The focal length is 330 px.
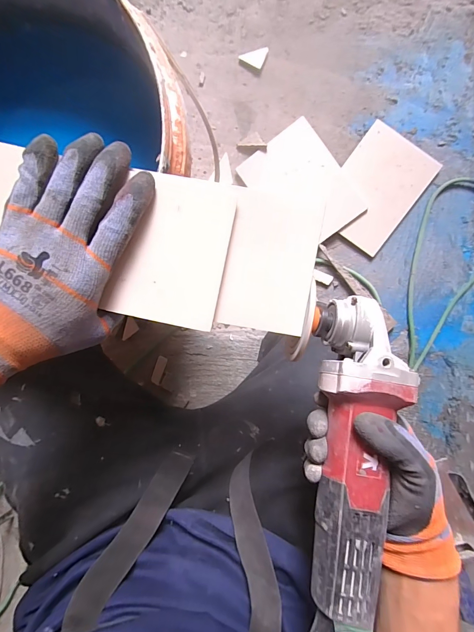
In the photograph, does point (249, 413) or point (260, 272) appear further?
point (249, 413)

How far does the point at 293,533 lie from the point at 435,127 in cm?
67.0

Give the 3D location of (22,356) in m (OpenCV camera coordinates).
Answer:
(-0.147, 0.027, 0.228)

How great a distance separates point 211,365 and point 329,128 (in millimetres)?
479

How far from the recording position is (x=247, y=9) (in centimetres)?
56.8

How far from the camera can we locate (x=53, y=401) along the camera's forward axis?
0.383 metres

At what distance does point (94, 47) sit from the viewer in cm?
35.4

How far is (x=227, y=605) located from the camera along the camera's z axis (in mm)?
299

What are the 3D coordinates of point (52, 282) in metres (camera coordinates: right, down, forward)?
(-0.124, -0.022, 0.224)

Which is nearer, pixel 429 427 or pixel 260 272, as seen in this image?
pixel 260 272

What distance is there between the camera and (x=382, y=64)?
57.8cm

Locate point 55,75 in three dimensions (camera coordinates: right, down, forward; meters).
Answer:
(-0.209, -0.277, 0.383)

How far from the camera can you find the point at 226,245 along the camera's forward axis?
255mm

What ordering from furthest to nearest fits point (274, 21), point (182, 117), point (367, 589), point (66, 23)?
1. point (274, 21)
2. point (66, 23)
3. point (182, 117)
4. point (367, 589)

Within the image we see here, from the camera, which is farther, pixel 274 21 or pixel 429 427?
pixel 429 427

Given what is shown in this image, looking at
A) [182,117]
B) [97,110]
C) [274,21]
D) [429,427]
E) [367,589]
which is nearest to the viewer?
[367,589]

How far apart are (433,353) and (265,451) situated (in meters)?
0.411

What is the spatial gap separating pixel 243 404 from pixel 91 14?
1.438 ft

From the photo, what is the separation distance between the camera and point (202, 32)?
22.69 inches

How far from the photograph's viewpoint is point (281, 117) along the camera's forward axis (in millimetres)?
588

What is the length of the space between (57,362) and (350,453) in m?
0.339

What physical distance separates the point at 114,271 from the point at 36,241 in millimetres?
53

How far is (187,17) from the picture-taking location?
1.883 feet
